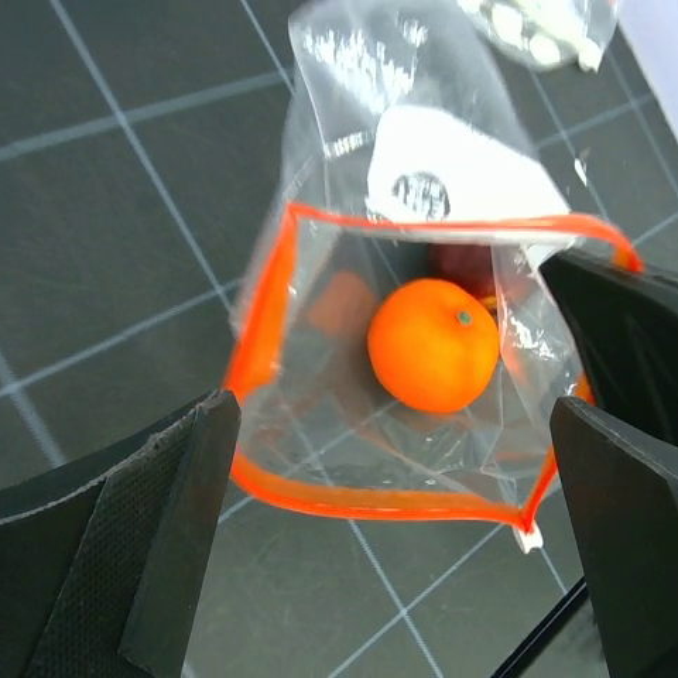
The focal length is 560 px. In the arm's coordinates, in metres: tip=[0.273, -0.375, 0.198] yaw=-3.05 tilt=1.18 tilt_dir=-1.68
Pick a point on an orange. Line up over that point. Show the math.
Orange: at (431, 332)
Going straight down, the gripper lands at: (256, 448)
Offset right in the image ≈ 0.077 m
Offset up in the image ≈ 0.059 m
Image right, in the arm's axes = (cos(yaw), sin(yaw)) = (cos(-3.05), sin(-3.05)) = (-0.996, -0.091)
Image up, in the arm's axes = (-sin(yaw), cos(yaw)) = (0.091, -0.996)
Move = offset right × image right + offset up × image up = 0.077 × (-0.996, -0.091) + 0.059 × (0.091, -0.996) = (-0.071, -0.066) m
Goal = tip + move = (0.273, -0.375) + (-0.071, -0.066) = (0.202, -0.441) m
Distance to move = √((-0.071)² + (-0.066)²) = 0.097 m
Already lined up (within 0.02 m)? 0.097 ≥ 0.02, so no
